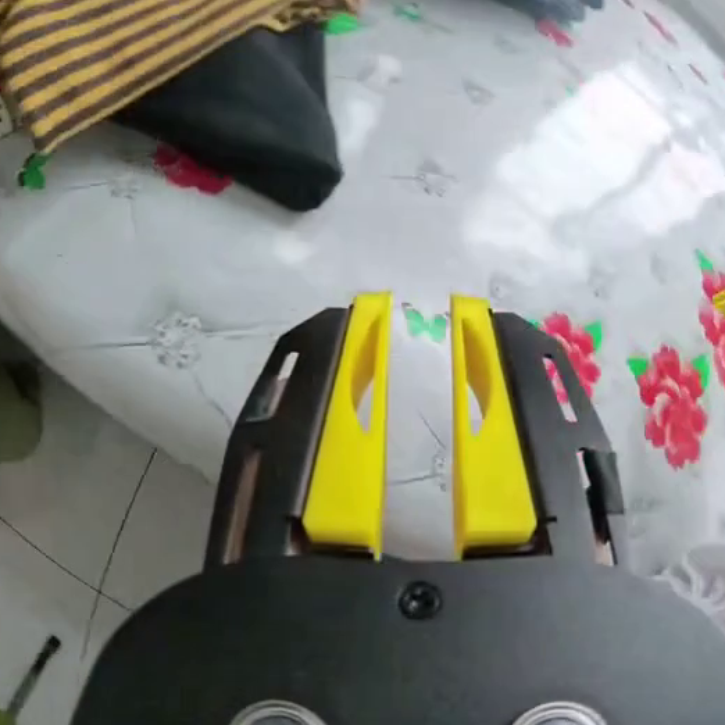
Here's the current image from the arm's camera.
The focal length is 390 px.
Input: Depth estimate for pixel 438,636, please.
(1) 99 mm
(2) 47 mm
Output: 2
Input: Estimate how far from the lens pixel 435,632 is.
(1) 48 mm
(2) 28 mm
Output: 1
Input: Guess how far pixel 493,629 is from the lens.
(1) 27 mm
(2) 47 mm
(3) 81 mm
(4) 142 mm
Output: 2
Input: What's the range from the camera to pixel 229,578?
(1) 57 mm
(2) 12 mm
(3) 26 mm
(4) 122 mm
Output: 1
Input: what depth is pixel 572,634 at
(1) 83 mm
(2) 44 mm
(3) 23 mm
(4) 12 mm
Output: 2
